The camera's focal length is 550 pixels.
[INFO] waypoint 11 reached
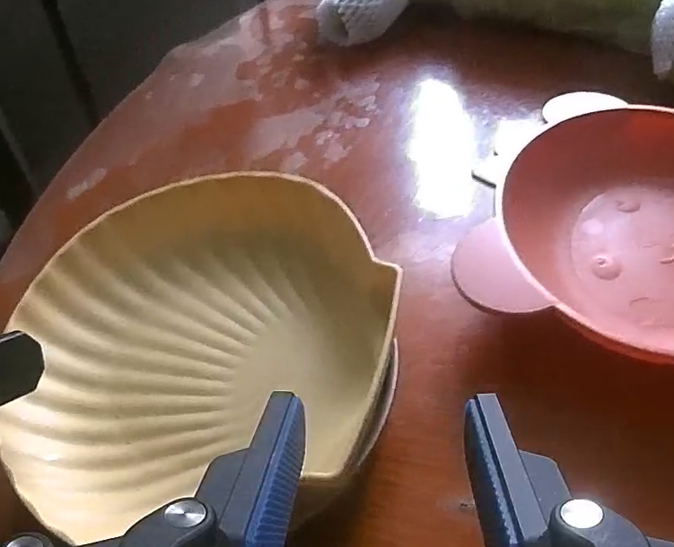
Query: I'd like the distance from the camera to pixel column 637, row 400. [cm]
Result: 16.7
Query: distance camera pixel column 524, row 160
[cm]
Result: 22.9
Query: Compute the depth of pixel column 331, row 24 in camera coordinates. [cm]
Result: 39.3
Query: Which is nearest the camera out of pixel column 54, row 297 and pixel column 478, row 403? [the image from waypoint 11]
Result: pixel column 478, row 403
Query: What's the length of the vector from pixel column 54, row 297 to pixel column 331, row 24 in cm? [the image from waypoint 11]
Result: 29.9
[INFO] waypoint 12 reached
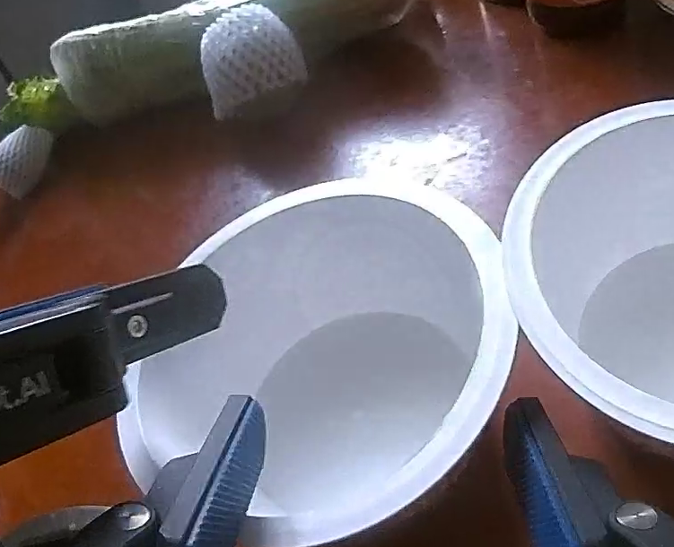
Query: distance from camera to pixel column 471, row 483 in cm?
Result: 14.6
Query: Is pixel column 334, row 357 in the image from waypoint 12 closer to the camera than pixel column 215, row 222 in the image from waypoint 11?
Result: yes
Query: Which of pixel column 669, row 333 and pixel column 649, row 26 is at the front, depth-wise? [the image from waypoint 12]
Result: pixel column 669, row 333
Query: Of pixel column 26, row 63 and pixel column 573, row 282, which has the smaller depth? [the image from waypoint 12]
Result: pixel column 573, row 282
